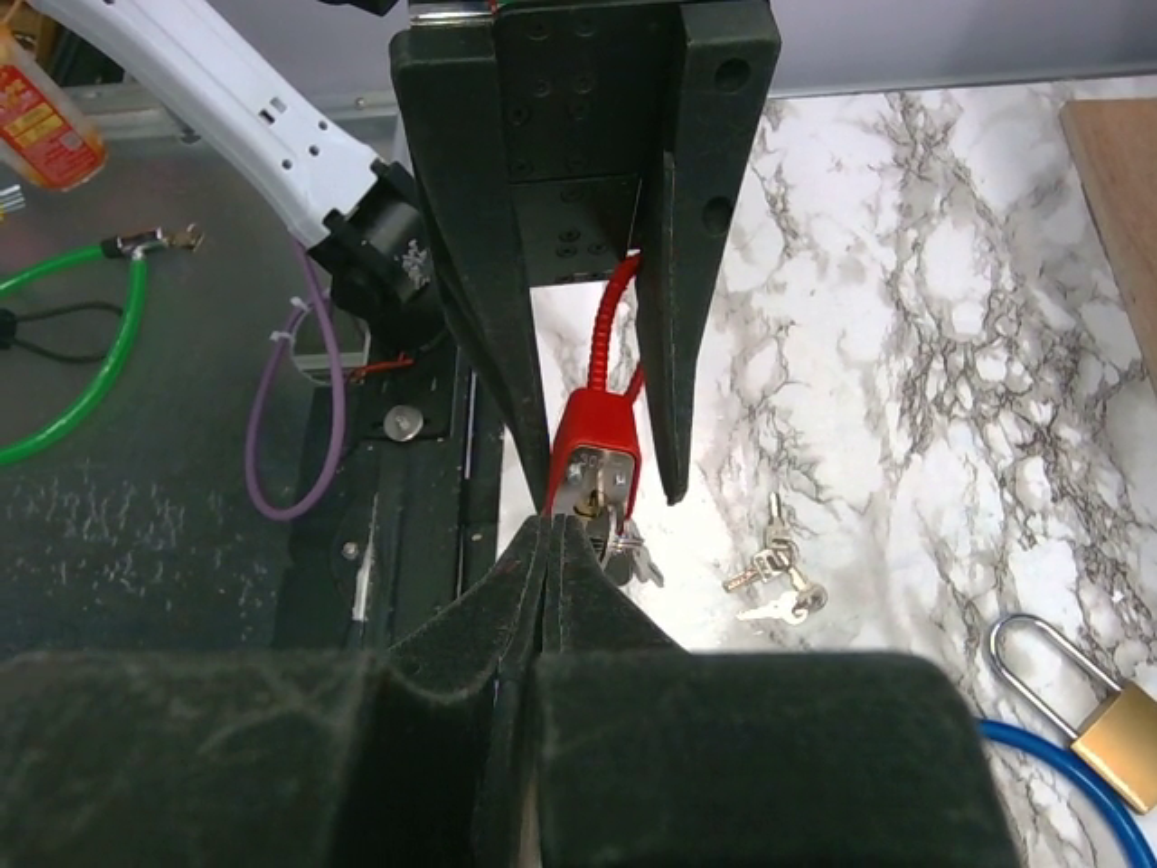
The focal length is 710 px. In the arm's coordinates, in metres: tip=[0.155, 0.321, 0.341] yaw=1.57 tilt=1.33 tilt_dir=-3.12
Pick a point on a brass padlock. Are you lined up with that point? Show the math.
Brass padlock: pixel (1114, 740)
Going straight down, the gripper lands at: (612, 703)
Error right in the picture: about 0.283 m
Error up in the picture: about -0.027 m
Picture right, in the arm's axes = (cos(yaw), sin(yaw)) = (cos(1.57), sin(1.57)) = (0.001, 1.000)
Picture up, in the arm's axes = (-sin(yaw), cos(yaw)) = (-1.000, 0.001)
Move = error right * picture right + error up * picture up = 0.283 * (0.001, 1.000) + (-0.027) * (-1.000, 0.001) = (0.027, 0.283) m
Goal = tip + move = (0.155, 0.321) + (0.027, 0.283) = (0.182, 0.604) m
Length of the move = sqrt(0.027^2 + 0.283^2) = 0.284 m
Lined up (within 0.02 m)? 0.284 >= 0.02, so no
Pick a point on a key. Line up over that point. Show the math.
Key: pixel (785, 606)
Going straight down, the gripper lands at: (612, 703)
Error right in the picture: about 0.114 m
Error up in the picture: about 0.057 m
Picture right, in the arm's axes = (cos(yaw), sin(yaw)) = (cos(1.57), sin(1.57)) = (0.001, 1.000)
Picture up, in the arm's axes = (-sin(yaw), cos(yaw)) = (-1.000, 0.001)
Move = error right * picture right + error up * picture up = 0.114 * (0.001, 1.000) + 0.057 * (-1.000, 0.001) = (-0.057, 0.114) m
Goal = tip + move = (0.155, 0.321) + (-0.057, 0.114) = (0.098, 0.435) m
Length of the move = sqrt((-0.057)^2 + 0.114^2) = 0.127 m
Already lined up (within 0.02 m)? 0.127 >= 0.02, so no
